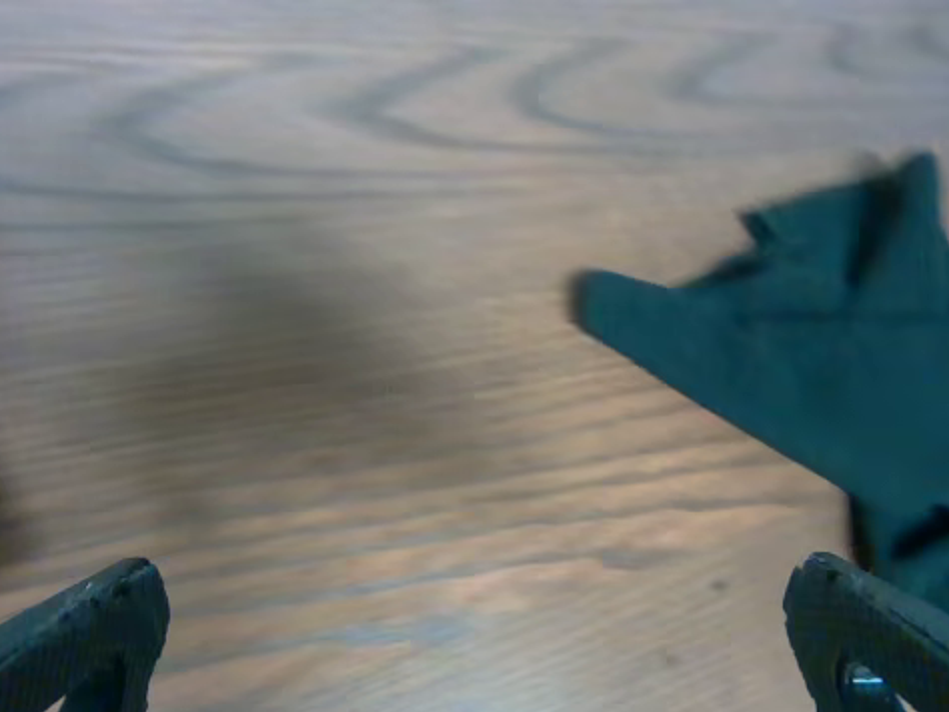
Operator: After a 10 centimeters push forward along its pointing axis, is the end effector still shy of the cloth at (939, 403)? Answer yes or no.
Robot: yes
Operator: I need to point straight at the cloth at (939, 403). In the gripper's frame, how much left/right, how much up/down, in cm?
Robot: The gripper should go 22.3 centimeters to the right and 8.3 centimeters down.
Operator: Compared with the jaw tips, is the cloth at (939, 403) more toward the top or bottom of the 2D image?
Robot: The cloth at (939, 403) is nearer the top of the 2D image than the jaw tips.
